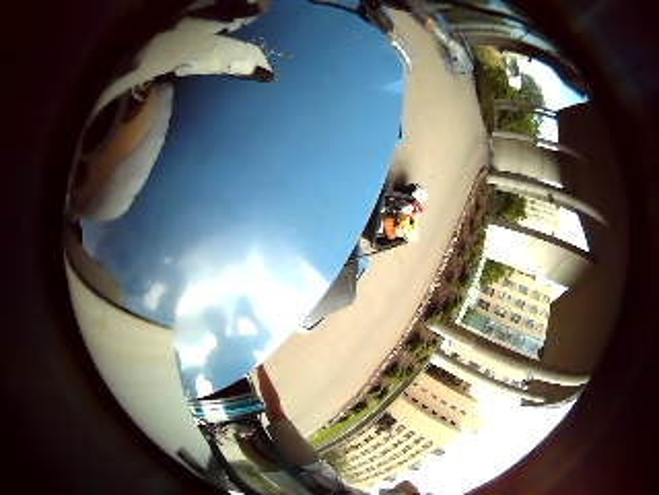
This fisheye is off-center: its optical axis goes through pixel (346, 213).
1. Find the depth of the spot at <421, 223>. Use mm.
2053
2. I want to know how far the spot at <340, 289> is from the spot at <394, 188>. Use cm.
110.7
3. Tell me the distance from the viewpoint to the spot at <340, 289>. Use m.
0.630
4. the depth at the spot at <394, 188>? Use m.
1.394
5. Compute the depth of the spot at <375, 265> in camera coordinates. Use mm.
1634
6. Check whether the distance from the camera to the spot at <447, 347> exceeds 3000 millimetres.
yes
